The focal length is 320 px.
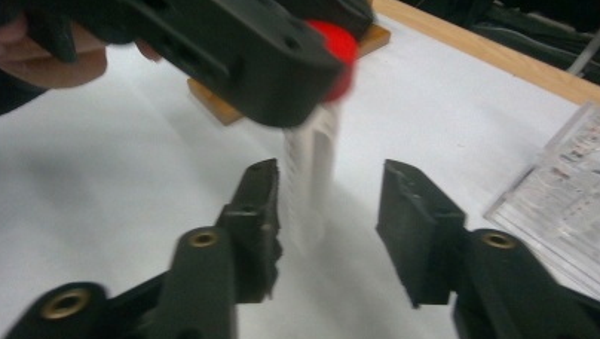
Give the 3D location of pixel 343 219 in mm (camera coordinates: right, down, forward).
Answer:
(33, 37, 241)

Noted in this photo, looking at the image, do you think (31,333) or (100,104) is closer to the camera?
(31,333)

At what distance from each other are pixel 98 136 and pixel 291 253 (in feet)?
0.678

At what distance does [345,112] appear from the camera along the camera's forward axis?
31.9 centimetres

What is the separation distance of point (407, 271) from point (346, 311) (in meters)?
0.127

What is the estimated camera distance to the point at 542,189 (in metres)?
0.201

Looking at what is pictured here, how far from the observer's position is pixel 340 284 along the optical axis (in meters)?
0.210

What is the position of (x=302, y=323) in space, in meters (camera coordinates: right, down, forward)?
(0.001, 0.093, 0.194)

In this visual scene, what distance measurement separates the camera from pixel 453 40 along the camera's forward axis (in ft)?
1.483

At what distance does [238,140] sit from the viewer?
0.290 metres

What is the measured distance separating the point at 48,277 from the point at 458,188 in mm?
301

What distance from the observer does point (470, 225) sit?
0.241 meters

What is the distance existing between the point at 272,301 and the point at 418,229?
14.6cm

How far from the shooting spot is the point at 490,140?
0.299 m

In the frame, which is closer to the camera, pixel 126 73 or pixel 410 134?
pixel 410 134

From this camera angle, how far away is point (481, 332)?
0.065 m

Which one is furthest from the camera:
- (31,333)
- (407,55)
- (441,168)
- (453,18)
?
(453,18)

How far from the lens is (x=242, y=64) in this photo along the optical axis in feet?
0.204

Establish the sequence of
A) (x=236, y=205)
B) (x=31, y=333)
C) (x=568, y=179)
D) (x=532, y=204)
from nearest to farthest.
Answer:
(x=31, y=333) → (x=236, y=205) → (x=568, y=179) → (x=532, y=204)

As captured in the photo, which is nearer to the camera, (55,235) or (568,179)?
(568,179)

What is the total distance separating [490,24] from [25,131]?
2063 millimetres

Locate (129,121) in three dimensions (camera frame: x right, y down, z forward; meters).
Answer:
(-0.160, -0.045, 0.301)

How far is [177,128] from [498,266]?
0.935 feet
